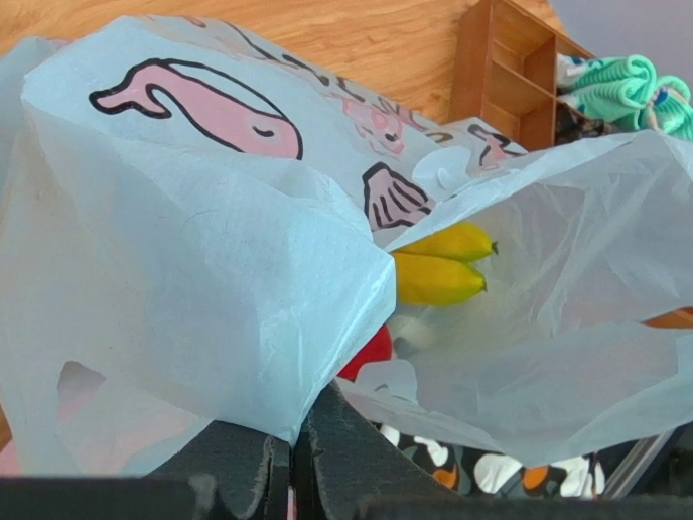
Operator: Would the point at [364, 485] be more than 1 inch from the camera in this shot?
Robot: Yes
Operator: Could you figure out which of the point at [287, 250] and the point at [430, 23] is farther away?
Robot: When the point at [287, 250] and the point at [430, 23] are compared by camera distance, the farther is the point at [430, 23].
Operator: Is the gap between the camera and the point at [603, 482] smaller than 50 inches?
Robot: Yes
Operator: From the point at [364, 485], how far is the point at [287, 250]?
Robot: The point at [364, 485] and the point at [287, 250] sit about 2 inches from each other.
